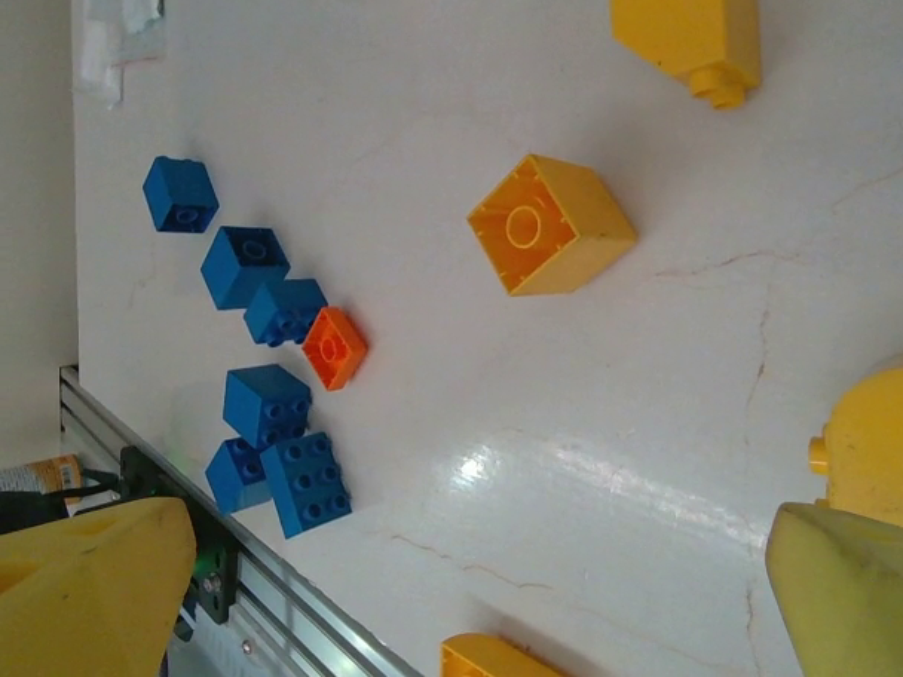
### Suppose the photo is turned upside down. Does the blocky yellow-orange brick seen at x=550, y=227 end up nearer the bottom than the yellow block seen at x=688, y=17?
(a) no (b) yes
a

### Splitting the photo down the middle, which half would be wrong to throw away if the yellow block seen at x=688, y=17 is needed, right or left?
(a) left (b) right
b

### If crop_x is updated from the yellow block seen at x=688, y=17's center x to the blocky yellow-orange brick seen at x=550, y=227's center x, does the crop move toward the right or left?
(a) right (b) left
b

